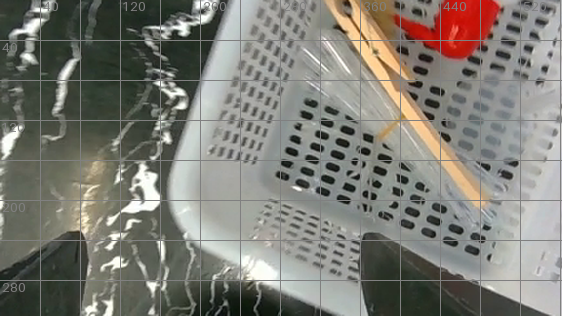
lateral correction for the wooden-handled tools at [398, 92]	right
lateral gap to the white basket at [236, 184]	right 0.3in
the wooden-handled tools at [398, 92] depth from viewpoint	12.7in
